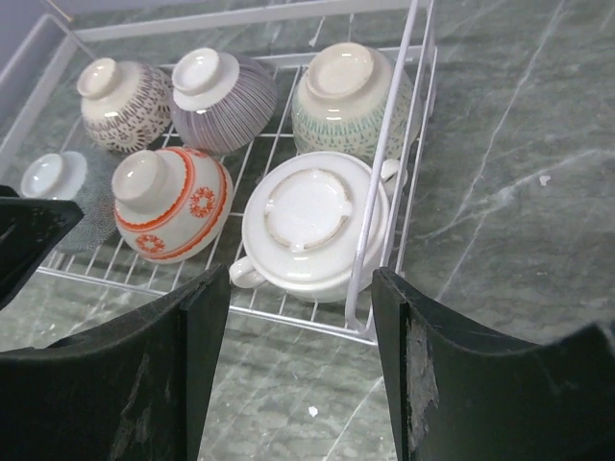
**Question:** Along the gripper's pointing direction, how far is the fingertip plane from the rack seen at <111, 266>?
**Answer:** Approx. 149 mm.

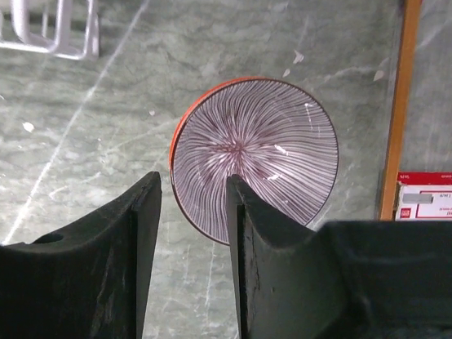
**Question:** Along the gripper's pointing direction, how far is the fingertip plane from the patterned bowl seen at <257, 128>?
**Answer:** Approx. 72 mm.

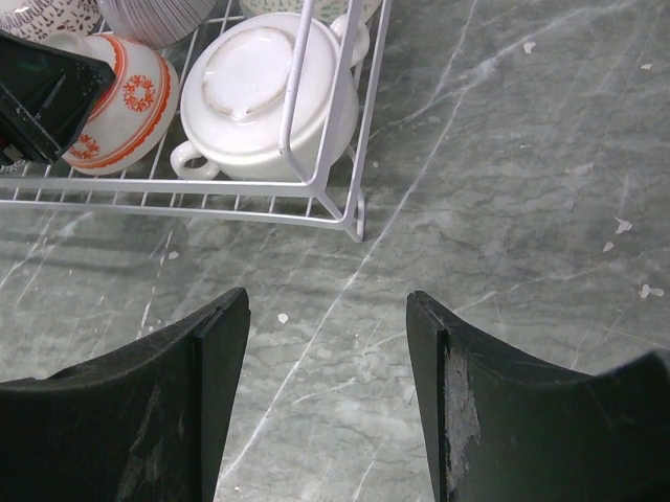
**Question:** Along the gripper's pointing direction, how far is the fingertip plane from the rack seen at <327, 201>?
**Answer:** Approx. 75 mm.

